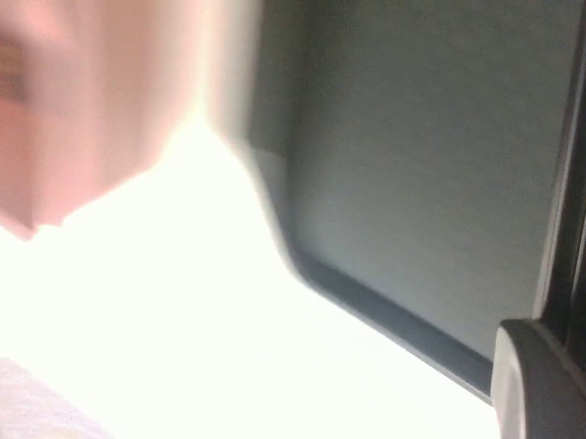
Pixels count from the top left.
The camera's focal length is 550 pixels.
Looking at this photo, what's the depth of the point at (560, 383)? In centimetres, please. 8.7 centimetres
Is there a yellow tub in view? no
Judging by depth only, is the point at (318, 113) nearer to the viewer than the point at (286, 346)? yes
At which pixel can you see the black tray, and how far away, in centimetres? (412, 183), 29.3 centimetres
